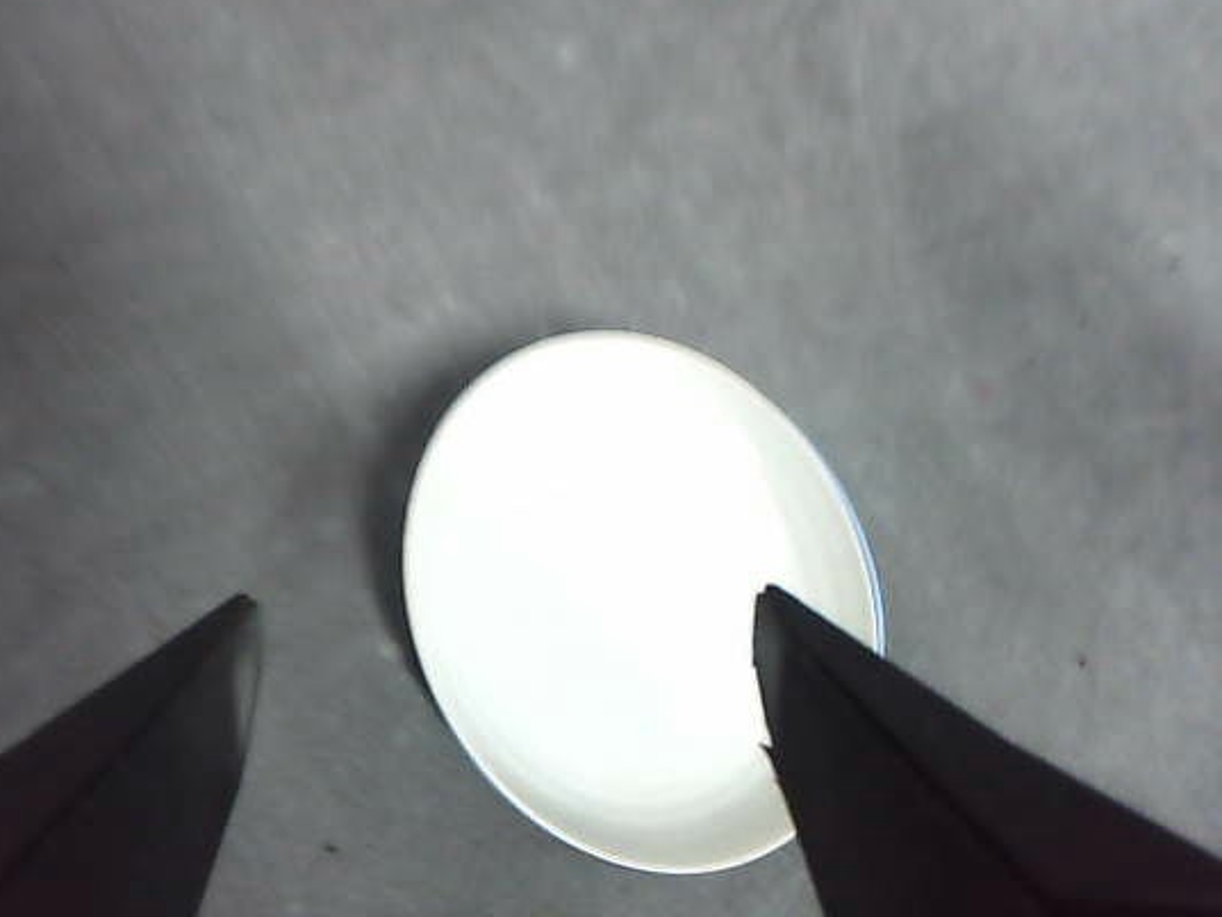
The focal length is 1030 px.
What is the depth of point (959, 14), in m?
0.617
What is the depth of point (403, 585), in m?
0.397
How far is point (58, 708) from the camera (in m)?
0.347
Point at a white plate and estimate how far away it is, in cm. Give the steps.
Location: (613, 494)
Opposite edges: (528, 813), (734, 375)
Size in the image = √((734 − 528)² + (813 − 375)²) = 484 px
True size ≈ 19.8 cm
Distance = focal length × true size ÷ size in the image = 1030 × 19.8 ÷ 484 = 42.1 cm
